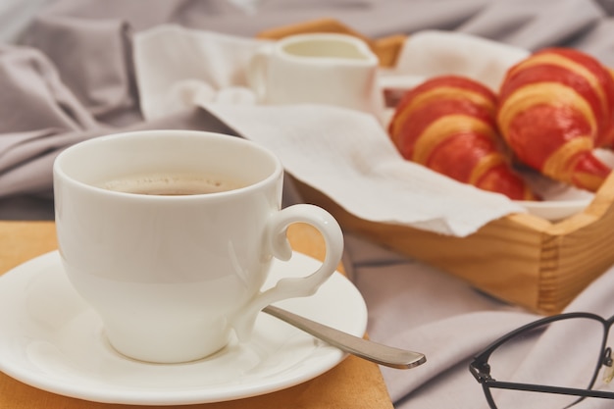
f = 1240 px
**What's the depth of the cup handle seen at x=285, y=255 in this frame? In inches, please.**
18.4

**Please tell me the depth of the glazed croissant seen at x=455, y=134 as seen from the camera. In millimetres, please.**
661

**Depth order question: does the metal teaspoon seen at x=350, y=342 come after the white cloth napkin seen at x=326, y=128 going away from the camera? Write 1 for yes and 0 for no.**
0

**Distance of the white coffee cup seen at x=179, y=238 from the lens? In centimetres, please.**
43.7

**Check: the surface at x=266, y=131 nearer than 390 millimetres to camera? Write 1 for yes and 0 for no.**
0

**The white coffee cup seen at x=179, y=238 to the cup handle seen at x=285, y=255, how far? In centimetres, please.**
4.8

